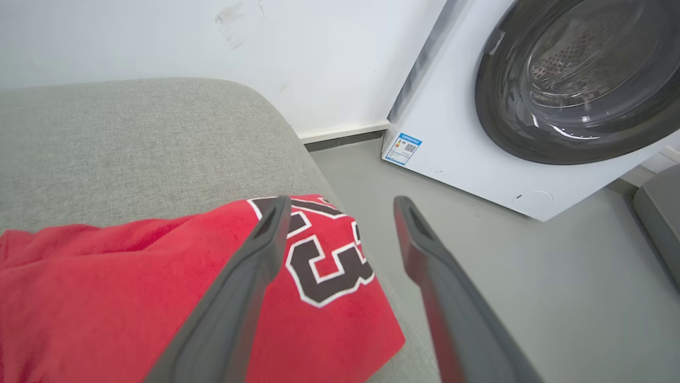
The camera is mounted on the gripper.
**Does the surface at (136, 195) lie farther from the camera than the white washing machine near (478, 139)?**
No.

**Does the surface at (470, 87) lie farther from the camera than the surface at (420, 246)?**
Yes.

**Does the surface at (311, 36) lie farther from the camera than the surface at (344, 95)?**
No.

